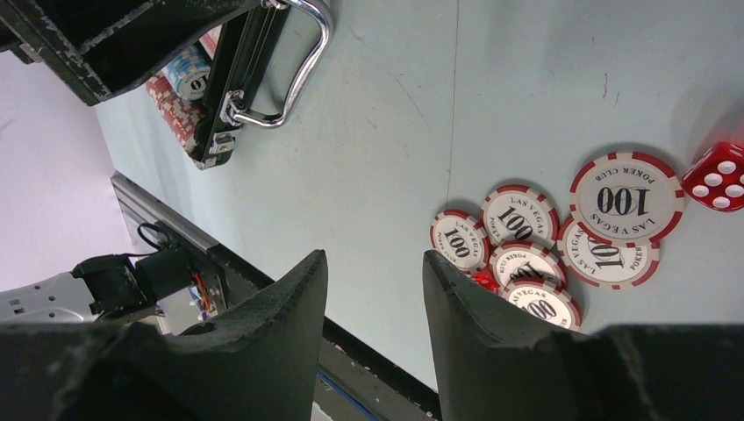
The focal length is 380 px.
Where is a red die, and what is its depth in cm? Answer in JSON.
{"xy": [714, 177], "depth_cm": 12.1}
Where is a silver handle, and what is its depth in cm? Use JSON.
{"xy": [277, 122], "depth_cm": 28.1}
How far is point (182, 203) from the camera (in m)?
0.505
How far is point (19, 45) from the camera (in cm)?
13.7
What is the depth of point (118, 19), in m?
0.134
